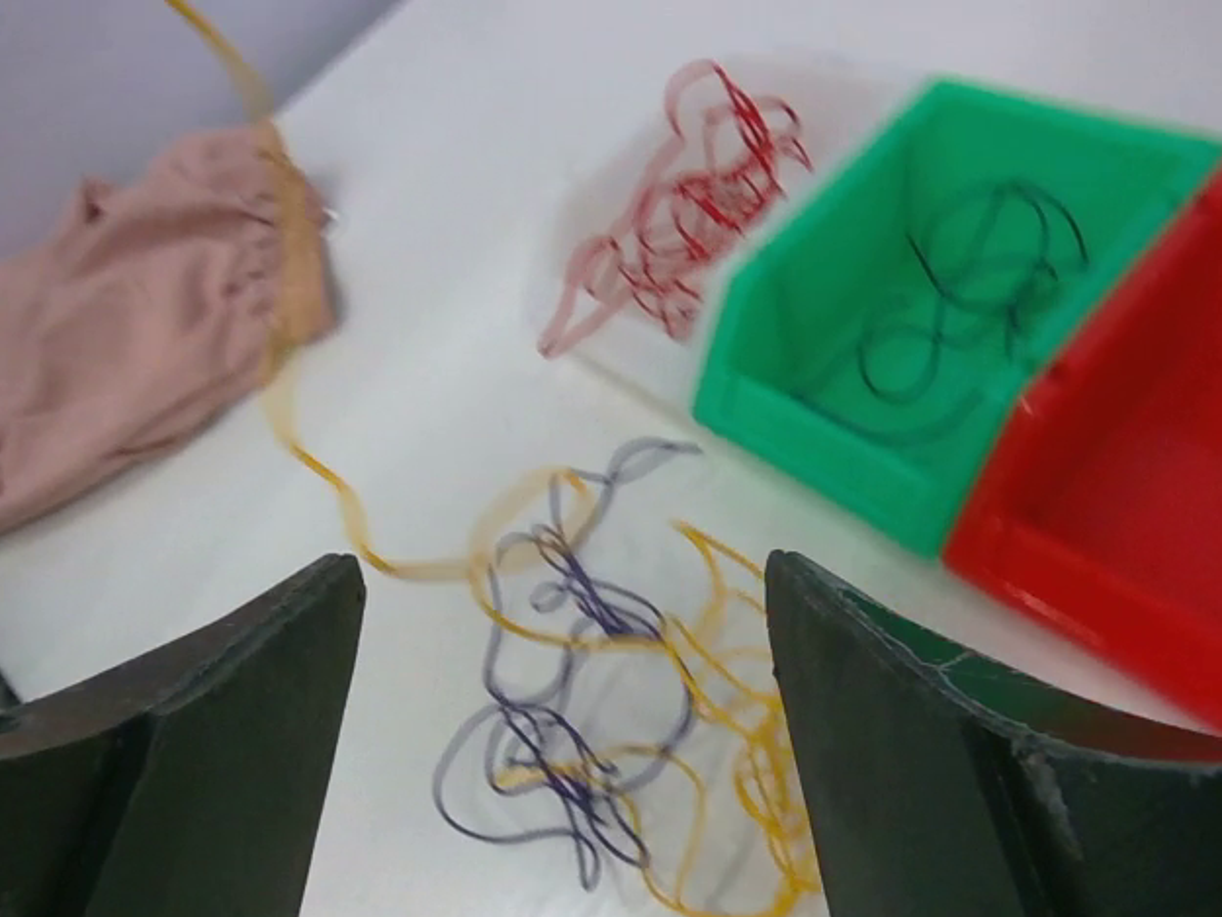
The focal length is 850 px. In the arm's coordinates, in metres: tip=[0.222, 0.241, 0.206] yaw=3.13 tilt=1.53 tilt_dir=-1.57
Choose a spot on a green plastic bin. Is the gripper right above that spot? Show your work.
Green plastic bin: pixel (908, 302)
Where the gripper would land: (740, 831)
Error right in the picture ≈ 0.108 m
Error up in the picture ≈ 0.223 m
Picture right, in the arm's axes = (cos(yaw), sin(yaw)) = (cos(3.13), sin(3.13)) = (-1.000, 0.012)
Picture up, in the arm's axes = (-sin(yaw), cos(yaw)) = (-0.012, -1.000)
Move = error right * picture right + error up * picture up = 0.108 * (-1.000, 0.012) + 0.223 * (-0.012, -1.000) = (-0.111, -0.222) m
New position = tip + move = (0.222, 0.241) + (-0.111, -0.222) = (0.111, 0.019) m
Distance to move = sqrt((-0.111)^2 + (-0.222)^2) = 0.248 m
Lined up (within 0.02 m)? 0.248 >= 0.02, so no
